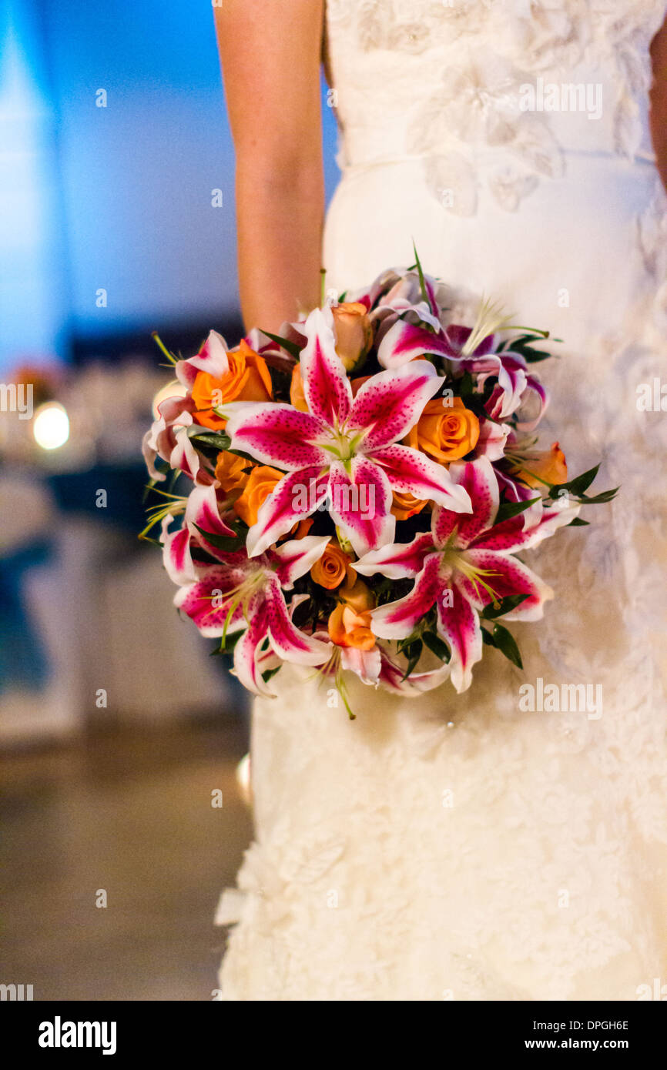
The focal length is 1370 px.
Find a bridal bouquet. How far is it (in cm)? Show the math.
Position in the image: (361, 489)
Edges: (165, 566), (544, 409)
Size in the image = √((544 - 165)² + (566 - 409)²) = 410 px
Real size ≈ 28.1 cm
Distance from the camera = focal length · real size / size in the image = 1370 · 28.1 / 410 = 93.9 cm
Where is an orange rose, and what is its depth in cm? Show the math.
Position in the image: (231, 386)
Edges: (192, 416), (265, 361)
Size in the image = √((265 - 192)² + (416 - 361)²) = 91 px
Real size ≈ 6.3 cm
Distance from the camera = focal length · real size / size in the image = 1370 · 6.3 / 91 = 94.8 cm
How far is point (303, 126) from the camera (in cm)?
113.3
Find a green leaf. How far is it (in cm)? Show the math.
Position in the image: (420, 277)
Edges: (412, 242), (430, 307)
Size in the image = √((430 - 412)² + (307 - 242)²) = 67 px
Real size ≈ 4.8 cm
Distance from the camera = focal length · real size / size in the image = 1370 · 4.8 / 67 = 98.1 cm
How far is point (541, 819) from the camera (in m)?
1.03
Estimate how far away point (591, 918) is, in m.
1.03
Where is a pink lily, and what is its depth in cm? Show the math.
Position in the image: (343, 447)
Edges: (231, 445), (445, 469)
Size in the image = √((445 - 231)² + (469 - 445)²) = 215 px
Real size ≈ 14.3 cm
Distance from the camera = focal length · real size / size in the image = 1370 · 14.3 / 215 = 91.1 cm
